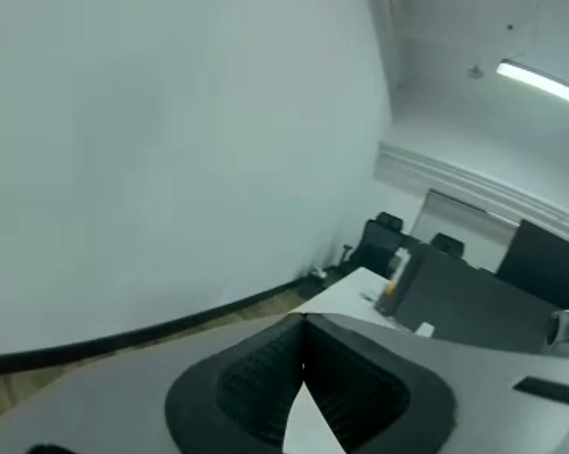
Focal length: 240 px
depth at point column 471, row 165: 2.7 m
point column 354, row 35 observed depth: 1.4 m
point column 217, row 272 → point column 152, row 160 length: 0.8 m
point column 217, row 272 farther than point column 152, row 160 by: 0.6 m
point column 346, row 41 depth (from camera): 1.4 m
